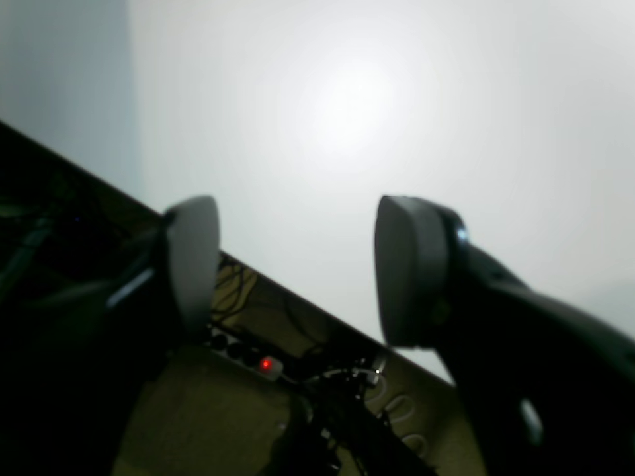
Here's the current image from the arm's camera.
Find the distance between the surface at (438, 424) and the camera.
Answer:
37.4 inches.
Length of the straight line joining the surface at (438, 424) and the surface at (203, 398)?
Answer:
24.0 inches.
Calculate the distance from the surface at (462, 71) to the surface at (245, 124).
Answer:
5.9 inches.
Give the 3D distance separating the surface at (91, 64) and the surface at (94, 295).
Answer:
7.8 inches.
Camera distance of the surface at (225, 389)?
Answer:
34.3 inches.
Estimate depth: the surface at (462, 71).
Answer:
9.7 inches.
